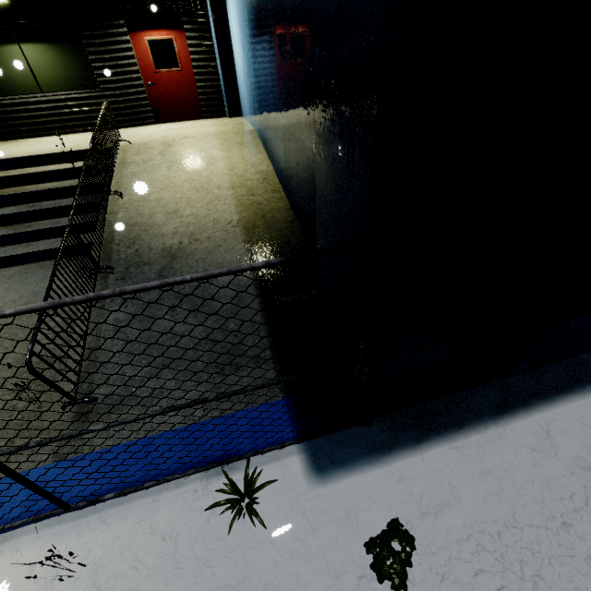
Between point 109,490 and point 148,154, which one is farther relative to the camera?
point 148,154

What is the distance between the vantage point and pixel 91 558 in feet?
7.54

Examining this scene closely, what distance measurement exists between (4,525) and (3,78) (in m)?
11.1

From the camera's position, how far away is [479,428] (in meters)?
2.90

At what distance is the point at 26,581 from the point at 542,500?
4.08 meters

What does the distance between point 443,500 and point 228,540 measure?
1.78 m

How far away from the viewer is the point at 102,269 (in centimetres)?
454

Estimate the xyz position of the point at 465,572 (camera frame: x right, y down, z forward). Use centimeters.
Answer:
(120, 195, 208)

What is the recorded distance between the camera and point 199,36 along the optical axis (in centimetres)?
846

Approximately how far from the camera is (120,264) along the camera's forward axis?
4.70 m

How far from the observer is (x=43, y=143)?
801 centimetres

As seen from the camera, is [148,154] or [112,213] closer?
[112,213]

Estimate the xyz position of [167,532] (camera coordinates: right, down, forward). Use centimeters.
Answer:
(-104, 193, 240)

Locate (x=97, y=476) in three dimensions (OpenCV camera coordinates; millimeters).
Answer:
(-1846, 1682, 2754)

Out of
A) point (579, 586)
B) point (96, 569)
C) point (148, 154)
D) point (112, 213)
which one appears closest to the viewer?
point (579, 586)

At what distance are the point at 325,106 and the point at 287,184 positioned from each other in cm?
380

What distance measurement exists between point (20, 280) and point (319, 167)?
6254 millimetres

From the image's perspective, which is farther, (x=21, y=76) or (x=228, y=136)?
(x=21, y=76)

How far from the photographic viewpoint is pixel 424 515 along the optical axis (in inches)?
93.8

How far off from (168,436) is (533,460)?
136 inches

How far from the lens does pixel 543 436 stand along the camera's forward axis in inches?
110

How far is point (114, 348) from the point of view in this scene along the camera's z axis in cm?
377

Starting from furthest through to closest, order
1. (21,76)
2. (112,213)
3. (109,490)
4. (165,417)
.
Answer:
(21,76), (112,213), (165,417), (109,490)
